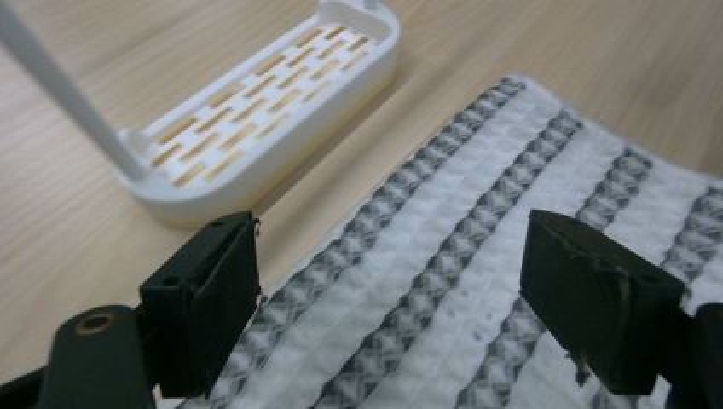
is the tray seen at column 265, row 111 behind the spot at column 370, row 41 depth-wise
(Y/N) -> N
What is the distance between the camera and the striped cloth seen at column 444, row 282 (centimeters)? Just the number. -> 14.9
How much more distant from the viewpoint is the spot at column 430, row 79 than the spot at column 343, row 394 (centimeters)? Just the number. -> 8.8
Check which of the spot at column 375, row 171 and the spot at column 432, row 241 is farther from the camera. -> spot at column 375, row 171
